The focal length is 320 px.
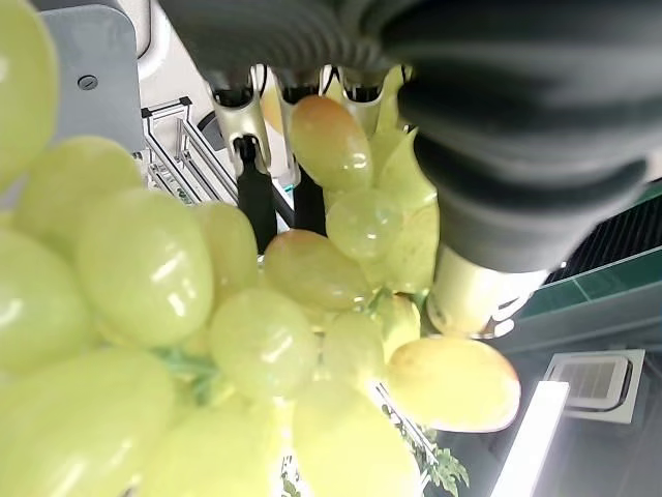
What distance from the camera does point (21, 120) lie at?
7.2cm

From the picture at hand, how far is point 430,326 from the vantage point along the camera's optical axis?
4.14 inches

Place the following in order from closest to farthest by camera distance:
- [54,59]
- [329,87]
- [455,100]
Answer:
[455,100]
[54,59]
[329,87]

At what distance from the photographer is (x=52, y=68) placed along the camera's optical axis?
80 millimetres

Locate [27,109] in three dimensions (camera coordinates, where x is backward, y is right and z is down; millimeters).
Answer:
(-73, -71, -36)

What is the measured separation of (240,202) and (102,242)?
6.0 cm

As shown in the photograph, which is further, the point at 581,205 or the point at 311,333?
the point at 311,333

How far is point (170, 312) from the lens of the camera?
0.069m

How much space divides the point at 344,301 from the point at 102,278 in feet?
0.193

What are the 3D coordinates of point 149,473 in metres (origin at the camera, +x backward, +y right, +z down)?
(-0.066, -0.039, 0.042)

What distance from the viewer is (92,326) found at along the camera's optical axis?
0.069 meters

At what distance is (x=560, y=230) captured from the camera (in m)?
0.068

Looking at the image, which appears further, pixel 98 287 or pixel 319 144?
pixel 319 144

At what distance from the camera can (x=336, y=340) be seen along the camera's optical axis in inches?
3.62

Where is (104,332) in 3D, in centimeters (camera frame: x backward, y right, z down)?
(-7.1, -5.1, 1.4)

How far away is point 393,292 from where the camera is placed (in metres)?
0.104

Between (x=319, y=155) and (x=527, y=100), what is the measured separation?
59 mm

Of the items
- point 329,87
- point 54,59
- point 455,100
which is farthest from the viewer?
point 329,87

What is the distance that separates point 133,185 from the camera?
3.53 inches

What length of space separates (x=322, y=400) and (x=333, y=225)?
1.86 inches

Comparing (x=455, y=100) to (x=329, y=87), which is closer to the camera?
(x=455, y=100)

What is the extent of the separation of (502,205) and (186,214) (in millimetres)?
69

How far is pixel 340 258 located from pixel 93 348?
6.3cm
